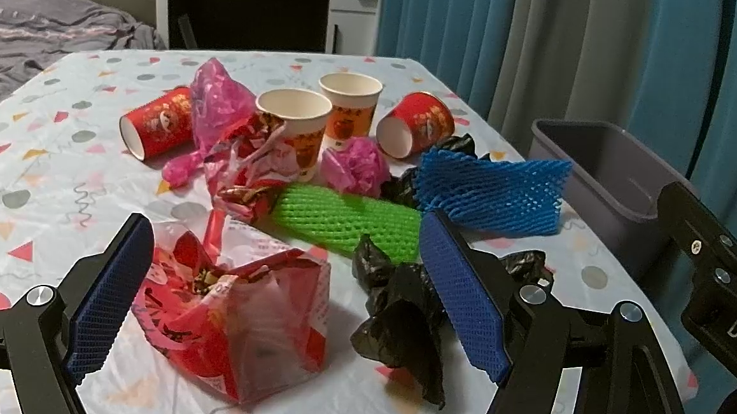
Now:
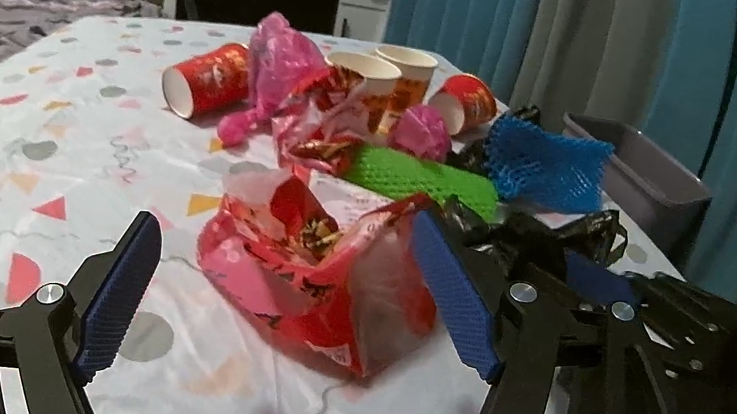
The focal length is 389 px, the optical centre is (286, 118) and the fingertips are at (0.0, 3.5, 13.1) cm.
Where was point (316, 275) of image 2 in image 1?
[174, 323]
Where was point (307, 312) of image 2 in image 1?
[186, 348]
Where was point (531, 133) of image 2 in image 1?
[463, 164]
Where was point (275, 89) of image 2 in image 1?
[210, 135]
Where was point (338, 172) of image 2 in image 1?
[255, 216]
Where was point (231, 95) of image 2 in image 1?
[180, 137]
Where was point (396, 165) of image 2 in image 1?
[316, 204]
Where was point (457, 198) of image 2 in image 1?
[369, 237]
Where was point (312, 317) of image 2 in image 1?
[191, 352]
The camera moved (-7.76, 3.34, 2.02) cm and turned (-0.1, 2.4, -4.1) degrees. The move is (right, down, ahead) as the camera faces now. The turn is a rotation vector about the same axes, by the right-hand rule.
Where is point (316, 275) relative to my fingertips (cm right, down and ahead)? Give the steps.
In image 1: (174, 323)
Lens distortion: too large to triangulate
Depth by eye ≈ 13.8 cm
Right of the camera ≈ 1.1 cm
Down from the camera ≈ 5.9 cm
From the fingertips = (right, down, depth) − fingertips = (1.1, 5.9, 13.8) − (0.0, 3.5, 13.1) = (1.1, 2.4, 0.7) cm
Between the fingers? no
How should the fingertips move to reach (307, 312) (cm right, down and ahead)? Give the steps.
In image 1: (186, 348)
Lens distortion: too large to triangulate
Depth by eye ≈ 15.3 cm
Right of the camera ≈ 0.9 cm
Down from the camera ≈ 8.4 cm
From the fingertips = (right, down, depth) − fingertips = (0.9, 8.4, 15.3) − (0.0, 3.5, 13.1) = (0.9, 4.9, 2.2) cm
Between the fingers? no
